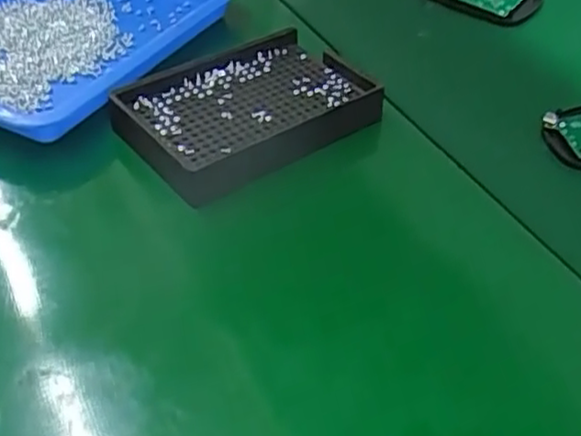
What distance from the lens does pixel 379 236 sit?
0.471m

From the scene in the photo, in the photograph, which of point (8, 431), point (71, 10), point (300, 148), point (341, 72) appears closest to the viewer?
point (8, 431)

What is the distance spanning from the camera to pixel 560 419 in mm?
279

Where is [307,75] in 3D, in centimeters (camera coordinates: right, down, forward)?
(1.1, -8.9, 43.4)

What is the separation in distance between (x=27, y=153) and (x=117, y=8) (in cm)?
16.8

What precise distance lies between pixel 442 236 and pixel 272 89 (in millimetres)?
156

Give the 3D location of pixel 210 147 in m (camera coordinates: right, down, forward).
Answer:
(-0.043, -0.039, 0.380)

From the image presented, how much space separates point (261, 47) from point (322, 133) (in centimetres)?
9.0

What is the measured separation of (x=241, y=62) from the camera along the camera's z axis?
0.442 metres

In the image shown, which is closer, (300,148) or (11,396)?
(11,396)

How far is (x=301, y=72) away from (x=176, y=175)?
12.5 centimetres

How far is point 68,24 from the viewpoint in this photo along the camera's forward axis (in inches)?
18.98

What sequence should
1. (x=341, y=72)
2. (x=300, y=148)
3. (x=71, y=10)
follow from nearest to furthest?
(x=300, y=148) → (x=341, y=72) → (x=71, y=10)

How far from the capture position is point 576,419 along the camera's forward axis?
27.9cm

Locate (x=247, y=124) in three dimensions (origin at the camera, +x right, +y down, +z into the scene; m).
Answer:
(-0.024, -0.053, 0.396)

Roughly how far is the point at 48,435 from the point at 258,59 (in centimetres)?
26.9

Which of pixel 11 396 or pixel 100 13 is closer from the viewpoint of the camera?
pixel 11 396

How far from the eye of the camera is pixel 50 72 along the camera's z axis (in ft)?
1.452

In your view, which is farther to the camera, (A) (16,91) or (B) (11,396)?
(A) (16,91)

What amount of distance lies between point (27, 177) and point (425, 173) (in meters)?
0.243

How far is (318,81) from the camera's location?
432 mm

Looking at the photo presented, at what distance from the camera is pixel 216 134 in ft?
1.276

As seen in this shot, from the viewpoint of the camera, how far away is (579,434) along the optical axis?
0.900 ft
